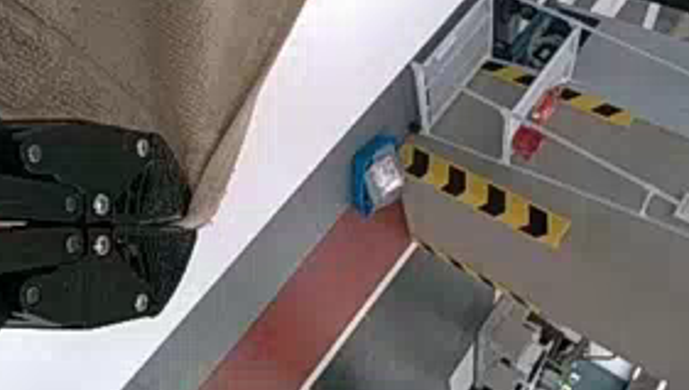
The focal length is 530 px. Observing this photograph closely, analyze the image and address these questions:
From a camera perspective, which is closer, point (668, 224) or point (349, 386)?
point (668, 224)

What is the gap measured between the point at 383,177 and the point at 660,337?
1.291 metres

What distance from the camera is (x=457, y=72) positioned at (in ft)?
7.642

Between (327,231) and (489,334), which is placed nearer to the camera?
(327,231)

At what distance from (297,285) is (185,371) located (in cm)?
58.0

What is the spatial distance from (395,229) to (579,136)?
1033mm

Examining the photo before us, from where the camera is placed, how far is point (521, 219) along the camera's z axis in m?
2.092

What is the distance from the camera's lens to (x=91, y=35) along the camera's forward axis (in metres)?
0.254

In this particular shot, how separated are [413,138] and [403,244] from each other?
0.830 metres

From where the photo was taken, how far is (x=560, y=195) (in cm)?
206.6

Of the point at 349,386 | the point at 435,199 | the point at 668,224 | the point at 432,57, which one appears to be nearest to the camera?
the point at 668,224

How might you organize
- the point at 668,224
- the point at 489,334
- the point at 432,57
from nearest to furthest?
the point at 668,224 → the point at 432,57 → the point at 489,334

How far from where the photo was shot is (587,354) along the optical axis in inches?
433.09

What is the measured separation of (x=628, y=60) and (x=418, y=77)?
1018 mm

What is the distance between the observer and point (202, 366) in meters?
1.930

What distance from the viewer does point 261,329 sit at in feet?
7.086

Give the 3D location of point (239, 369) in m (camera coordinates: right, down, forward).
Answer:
(-0.427, 0.710, 2.158)

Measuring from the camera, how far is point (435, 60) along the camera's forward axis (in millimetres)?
2100

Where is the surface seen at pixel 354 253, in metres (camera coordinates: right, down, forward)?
(0.050, 0.285, 2.555)

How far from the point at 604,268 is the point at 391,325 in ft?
6.002

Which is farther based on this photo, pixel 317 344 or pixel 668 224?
pixel 317 344

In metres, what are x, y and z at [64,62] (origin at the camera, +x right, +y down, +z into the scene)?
(-0.126, -0.060, 0.251)

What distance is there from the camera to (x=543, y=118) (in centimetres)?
204.4
